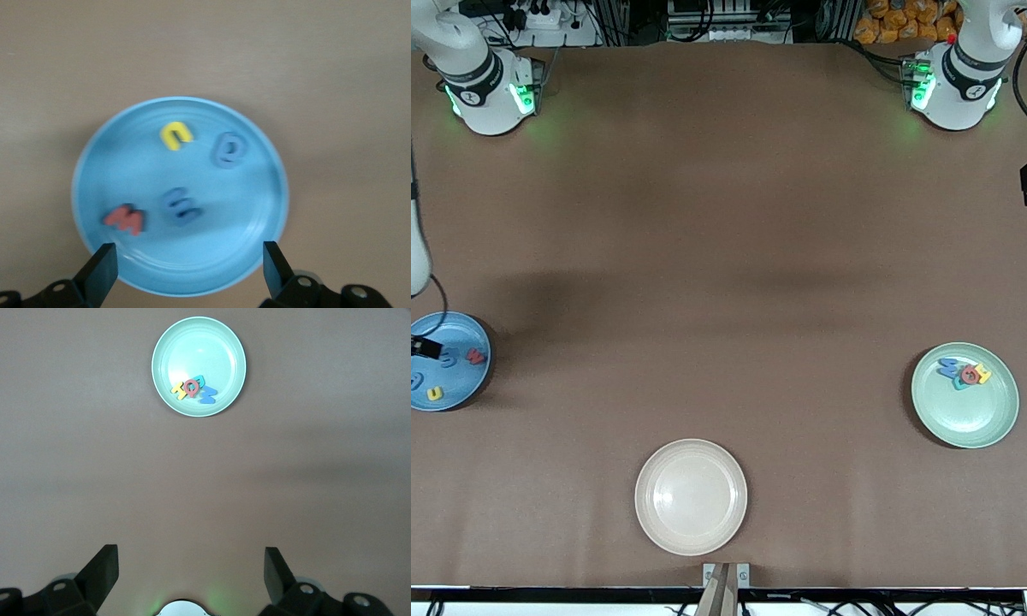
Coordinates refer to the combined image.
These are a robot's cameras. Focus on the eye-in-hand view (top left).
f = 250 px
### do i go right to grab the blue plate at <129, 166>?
No.

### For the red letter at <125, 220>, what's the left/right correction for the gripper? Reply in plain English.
2.7 inches left.

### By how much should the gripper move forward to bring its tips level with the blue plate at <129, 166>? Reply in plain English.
I'd say 3.3 inches.

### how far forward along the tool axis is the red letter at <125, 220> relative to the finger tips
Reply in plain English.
3.3 inches more.

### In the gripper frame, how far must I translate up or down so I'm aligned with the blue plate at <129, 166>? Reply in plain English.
Around 1.5 inches up, I think.

